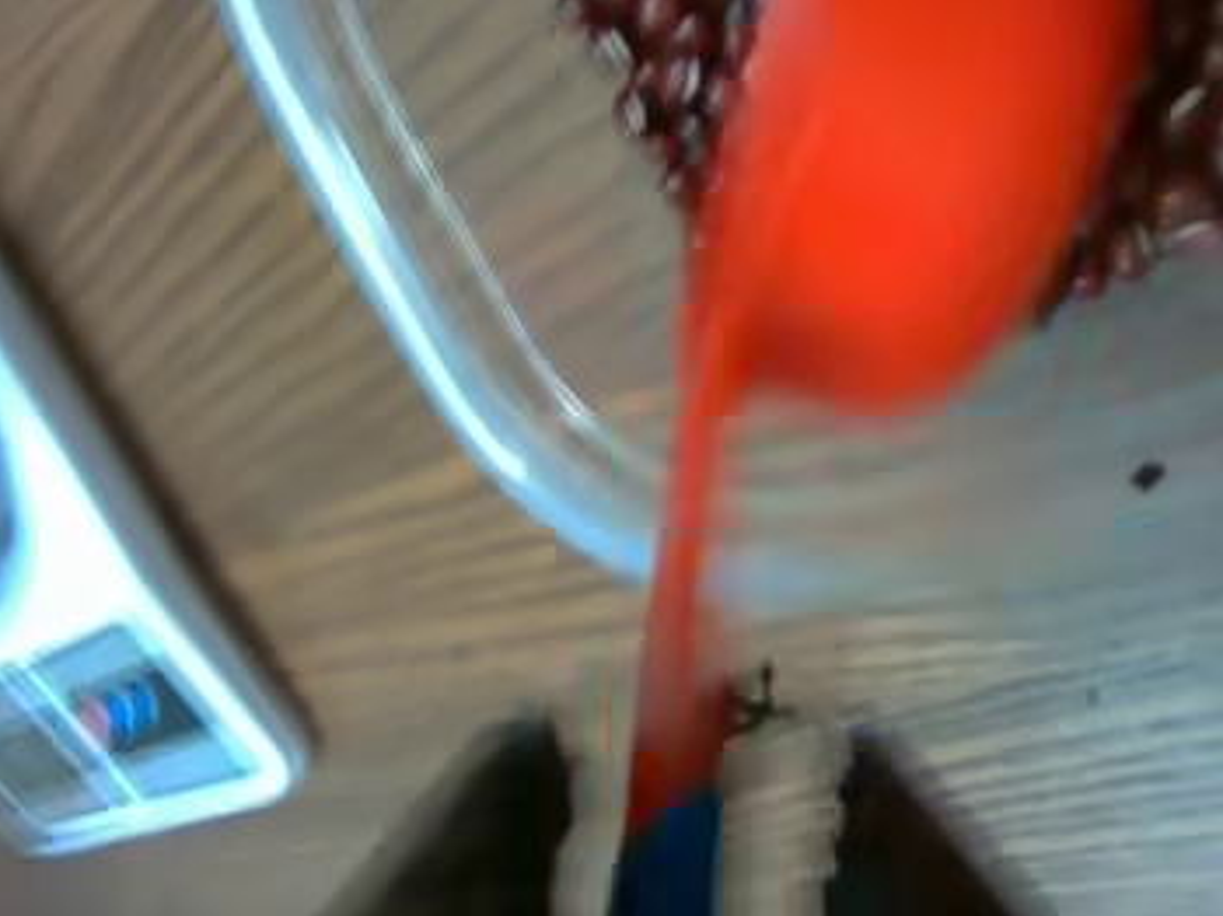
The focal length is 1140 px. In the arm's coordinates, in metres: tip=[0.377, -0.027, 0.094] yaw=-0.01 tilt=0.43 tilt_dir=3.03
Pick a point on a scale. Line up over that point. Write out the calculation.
Scale: at (89, 704)
Where the gripper would land: (981, 372)
Gap right in the picture ≈ -0.231 m
Gap up in the picture ≈ -0.135 m
Picture right, in the arm's axes = (cos(yaw), sin(yaw)) = (cos(-0.01), sin(-0.01)) = (1.000, -0.010)
Picture up, in the arm's axes = (-sin(yaw), cos(yaw)) = (0.010, 1.000)
Move = gap right × picture right + gap up × picture up = -0.231 × (1.000, -0.010) + (-0.135) × (0.010, 1.000) = (-0.232, -0.133) m
Goal = tip + move = (0.377, -0.027) + (-0.232, -0.133) = (0.145, -0.160) m
Distance to move = √((-0.232)² + (-0.133)²) = 0.267 m
Lined up before the move (within 0.02 m)? 0.267 ≥ 0.02, so no
